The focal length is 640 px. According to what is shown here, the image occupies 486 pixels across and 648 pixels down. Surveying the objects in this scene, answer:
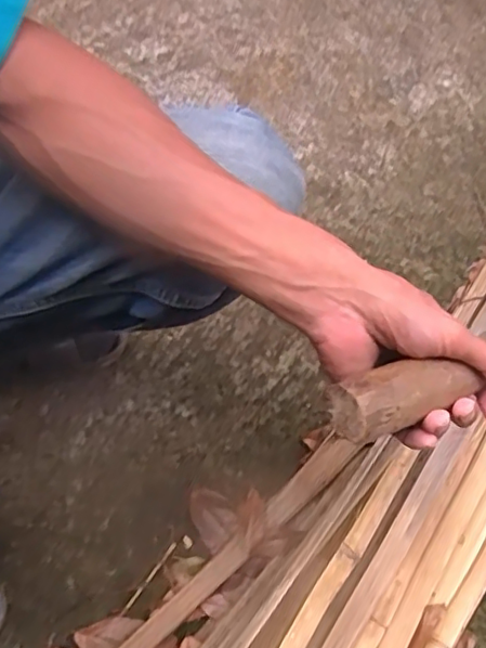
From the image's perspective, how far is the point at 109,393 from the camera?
2.330ft

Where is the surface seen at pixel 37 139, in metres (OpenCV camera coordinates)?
(-0.112, -0.101, 0.370)

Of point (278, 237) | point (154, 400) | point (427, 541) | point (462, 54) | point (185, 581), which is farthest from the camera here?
point (462, 54)

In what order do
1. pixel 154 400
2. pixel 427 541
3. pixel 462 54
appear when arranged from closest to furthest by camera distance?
pixel 427 541
pixel 154 400
pixel 462 54

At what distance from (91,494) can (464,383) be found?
1.432 ft

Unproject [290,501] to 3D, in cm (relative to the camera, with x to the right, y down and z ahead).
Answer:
(4.9, 17.9, 63.3)

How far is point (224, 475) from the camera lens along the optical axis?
0.662 m

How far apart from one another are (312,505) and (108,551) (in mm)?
212

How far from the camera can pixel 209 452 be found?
67.6cm

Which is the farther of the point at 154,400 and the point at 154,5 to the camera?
the point at 154,5

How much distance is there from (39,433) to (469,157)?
60.4cm

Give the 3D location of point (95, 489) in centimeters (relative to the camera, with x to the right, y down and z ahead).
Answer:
(-15.1, 17.3, 67.3)

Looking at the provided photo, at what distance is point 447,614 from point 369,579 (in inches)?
2.83

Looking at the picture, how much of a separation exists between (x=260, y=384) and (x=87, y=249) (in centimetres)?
32.0

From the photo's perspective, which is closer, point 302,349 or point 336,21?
point 302,349

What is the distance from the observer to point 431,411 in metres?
0.361

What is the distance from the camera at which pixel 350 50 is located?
0.864 meters

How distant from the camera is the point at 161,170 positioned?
363 mm

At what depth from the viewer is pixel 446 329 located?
36.3 cm

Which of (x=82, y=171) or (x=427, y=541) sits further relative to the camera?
(x=427, y=541)

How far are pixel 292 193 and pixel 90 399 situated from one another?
38.4 cm

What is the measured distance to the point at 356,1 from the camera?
0.894 meters

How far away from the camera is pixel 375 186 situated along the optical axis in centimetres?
78.6
